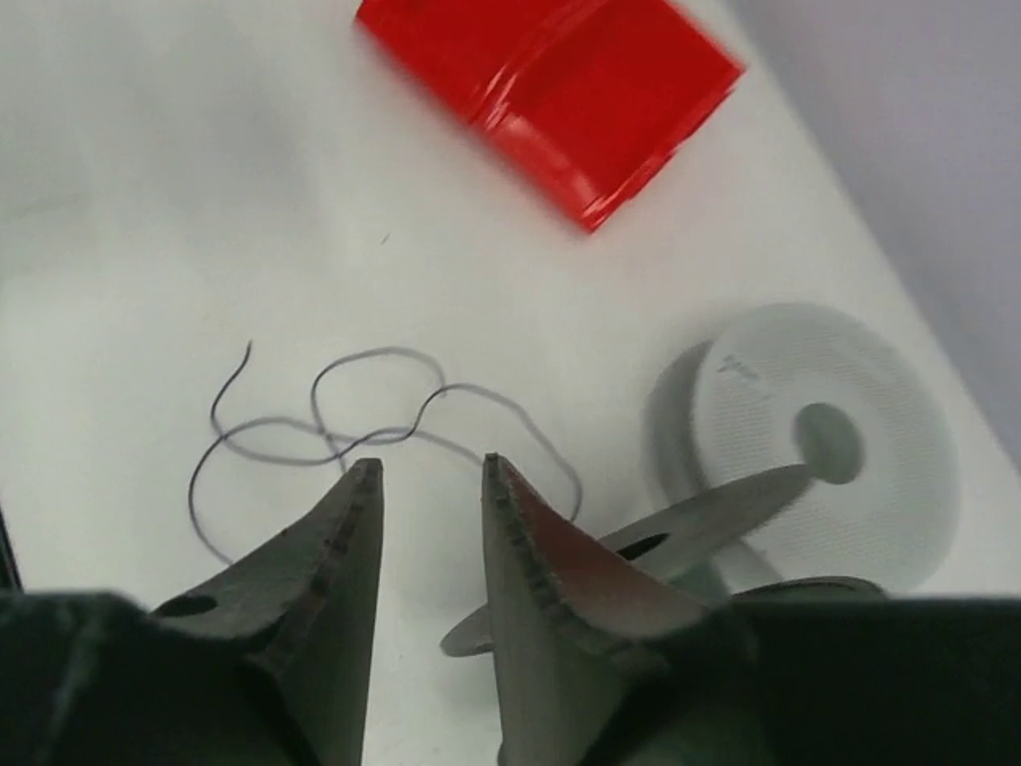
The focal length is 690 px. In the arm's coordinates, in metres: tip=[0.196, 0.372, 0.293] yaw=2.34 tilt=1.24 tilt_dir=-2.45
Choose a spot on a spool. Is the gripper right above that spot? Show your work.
Spool: at (796, 391)
Where the gripper would land: (331, 578)
Gap right in the image ~ 0.289 m
Gap up in the image ~ 0.118 m
Image right, in the arm's axes = (cos(yaw), sin(yaw)) = (cos(2.34), sin(2.34)) = (-0.696, 0.718)
Image up, in the arm's axes = (-sin(yaw), cos(yaw)) = (-0.718, -0.696)
Move = gap right * image right + gap up * image up = 0.289 * (-0.696, 0.718) + 0.118 * (-0.718, -0.696) = (-0.286, 0.125) m
Target = tip + move = (0.196, 0.372) + (-0.286, 0.125) = (-0.090, 0.497) m
Length of the move = sqrt((-0.286)**2 + 0.125**2) = 0.312 m
Lined up (within 0.02 m)? 0.312 >= 0.02, so no
